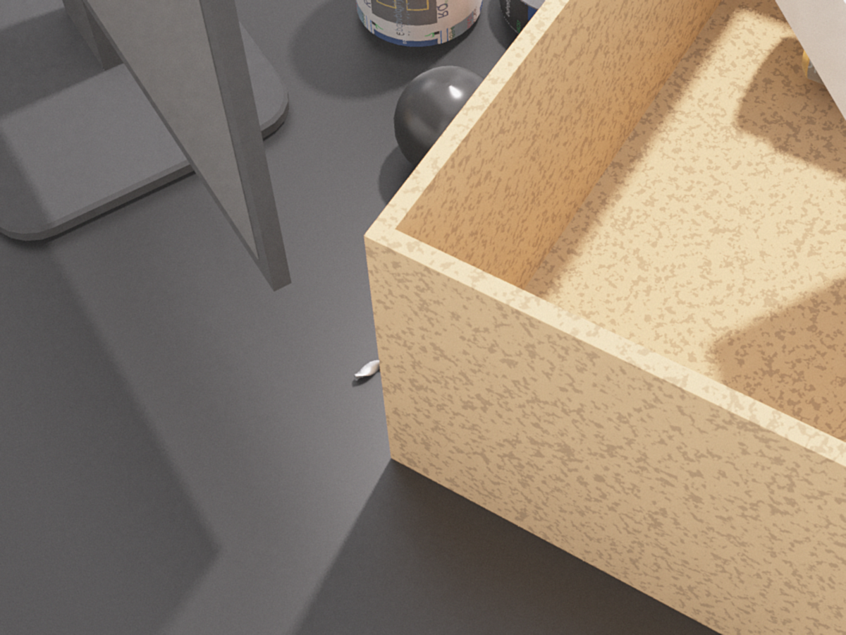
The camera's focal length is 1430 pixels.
[request] Estimate the camera's range to pixel <596, 56>. In millimetres, please. Roughly is fine. Write numbers in words.
[reply] Six hundred thirty-five millimetres
[request] How far is pixel <775, 87> from where the picture was taken, in millimetres? Roughly is fine. Write numbers in words.
[reply] Seven hundred sixty-two millimetres
[request] Compute the norm of the vector from pixel <446, 473> to pixel <775, 87>. In millimetres, please. Roughly is fine. Write numbers in words.
[reply] Two hundred ninety-one millimetres
[request] Estimate the real-world distance between pixel <596, 56> and pixel <428, 464>. In millimetres, please. Roughly is fine. Write numbers in words.
[reply] One hundred ninety-six millimetres
[request] distance camera pixel <446, 473>
In millimetres, please. Roughly is fine. Write numbers in words.
[reply] Six hundred thirty-one millimetres
[request] Say the depth of pixel <841, 185>. In millimetres, please. Roughly is fine. Write numbers in words.
[reply] Seven hundred twenty-four millimetres
[request] Is pixel <716, 260> at a shallower depth than pixel <727, 451>?
[reply] Nope
[request] Please report the distance between the lens and pixel <428, 464>. In millimetres, please. Roughly is fine. Write numbers in words.
[reply] Six hundred thirty-five millimetres
